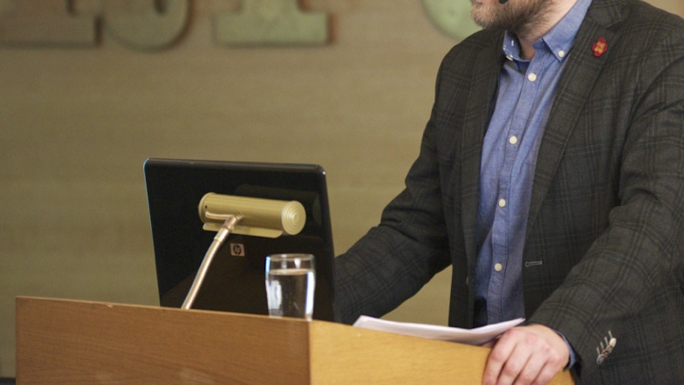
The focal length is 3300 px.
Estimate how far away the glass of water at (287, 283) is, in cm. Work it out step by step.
Opposite edges: (290, 253), (290, 318)
True size ≈ 7.5 cm
Apparent size = 318 - 253 = 65 px
Distance from the camera = focal length * true size / apparent size = 3300 * 7.5 / 65 = 380.8 cm
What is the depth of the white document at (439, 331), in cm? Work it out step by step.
Opposite edges: (354, 323), (517, 326)
True size ≈ 19.2 cm
Apparent size = sqrt((517 - 354)^2 + (326 - 323)^2) = 163 px
Distance from the camera = focal length * true size / apparent size = 3300 * 19.2 / 163 = 388.7 cm
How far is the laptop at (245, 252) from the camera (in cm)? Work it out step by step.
Opposite edges: (152, 239), (333, 240)
True size ≈ 22.2 cm
Apparent size = sqrt((333 - 152)^2 + (240 - 239)^2) = 181 px
Distance from the camera = focal length * true size / apparent size = 3300 * 22.2 / 181 = 404.8 cm
